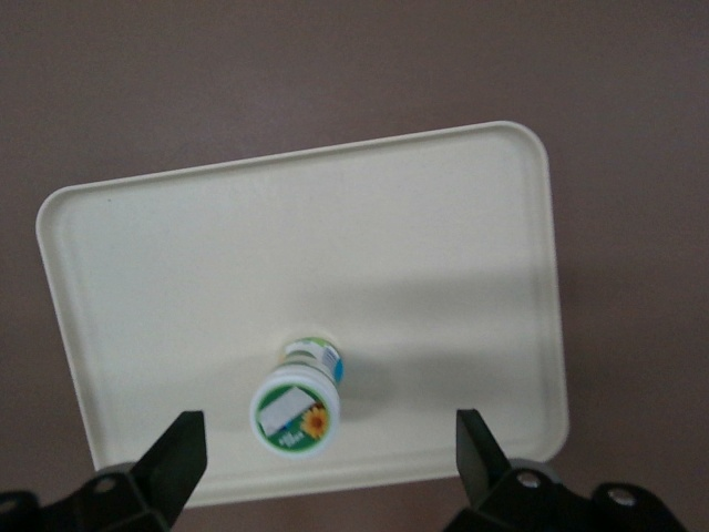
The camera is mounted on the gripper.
**Question:** Can I get the width of the beige tray at (332, 243)?
**Answer:** 27.3 cm

**Question:** between the green gum at (296, 408) and the beige tray at (332, 243) which is further from camera
**Answer:** The beige tray

**Question:** Quick question, how long is the beige tray at (332, 243)?
**Answer:** 38.8 cm

**Question:** Please determine how far apart the beige tray at (332, 243) and the green gum at (296, 408) are.
**Answer:** 12.8 cm

